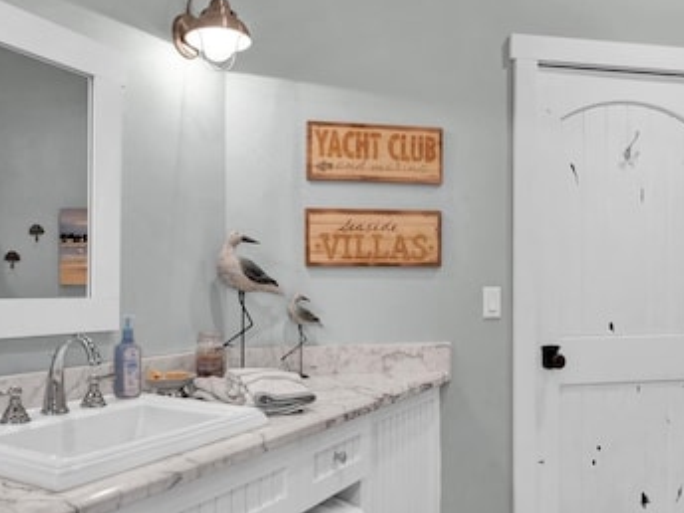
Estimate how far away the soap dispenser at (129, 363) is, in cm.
170.8
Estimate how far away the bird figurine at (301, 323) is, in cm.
213.6
